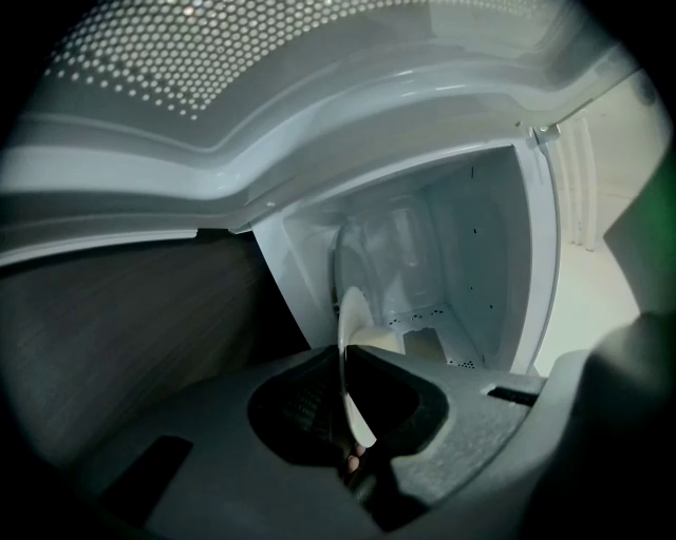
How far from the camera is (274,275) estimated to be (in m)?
0.130

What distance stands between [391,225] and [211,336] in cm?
36.3

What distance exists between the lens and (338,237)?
23.3 centimetres

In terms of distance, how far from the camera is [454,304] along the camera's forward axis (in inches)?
12.03

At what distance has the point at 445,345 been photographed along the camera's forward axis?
0.253 m

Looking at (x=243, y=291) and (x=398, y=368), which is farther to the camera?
(x=243, y=291)

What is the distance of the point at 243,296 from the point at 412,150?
0.154m

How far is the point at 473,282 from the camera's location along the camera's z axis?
22.2 centimetres

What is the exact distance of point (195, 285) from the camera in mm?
84

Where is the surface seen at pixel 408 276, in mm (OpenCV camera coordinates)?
(171, 20, 374)

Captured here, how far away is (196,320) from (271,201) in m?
0.089

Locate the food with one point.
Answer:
[380, 340]

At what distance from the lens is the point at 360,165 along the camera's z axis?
0.074 meters

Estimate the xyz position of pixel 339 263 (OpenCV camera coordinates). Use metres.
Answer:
(0.001, -0.007, 0.204)

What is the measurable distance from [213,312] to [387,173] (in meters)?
0.145

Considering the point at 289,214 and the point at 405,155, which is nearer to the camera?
the point at 405,155

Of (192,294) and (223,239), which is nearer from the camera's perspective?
(192,294)

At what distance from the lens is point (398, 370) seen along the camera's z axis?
6.5 centimetres
